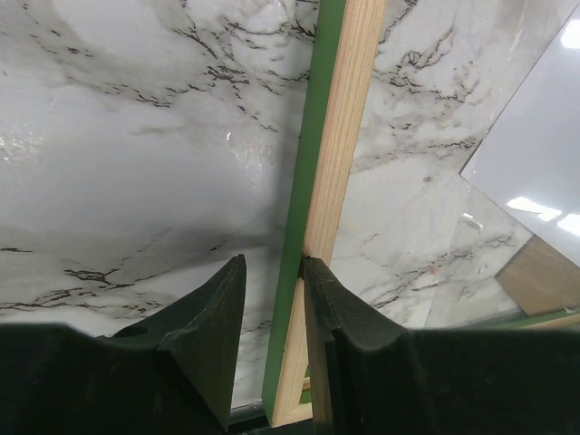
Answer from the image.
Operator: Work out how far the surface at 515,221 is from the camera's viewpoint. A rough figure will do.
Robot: ~0.24 meters
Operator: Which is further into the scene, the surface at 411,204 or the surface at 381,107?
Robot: the surface at 411,204
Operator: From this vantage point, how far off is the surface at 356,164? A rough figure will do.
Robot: ~0.16 meters
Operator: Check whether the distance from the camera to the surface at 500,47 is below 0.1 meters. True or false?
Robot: false
